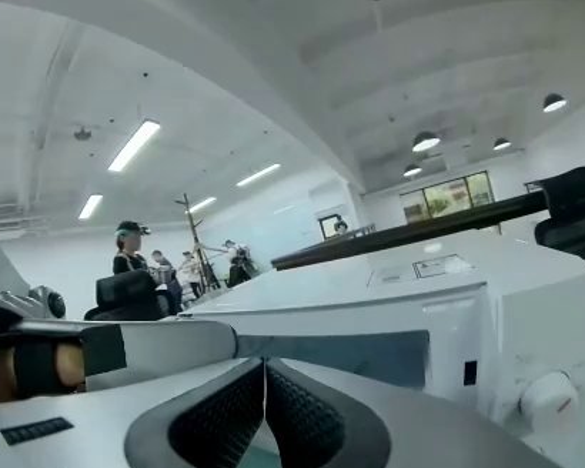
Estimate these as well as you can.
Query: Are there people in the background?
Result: Yes, several people are in the background.
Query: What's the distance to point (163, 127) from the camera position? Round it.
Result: 2.9 meters.
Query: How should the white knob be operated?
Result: Grip it gently and turn it
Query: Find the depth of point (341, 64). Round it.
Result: 2.7 meters.
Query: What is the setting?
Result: A large white indoor room
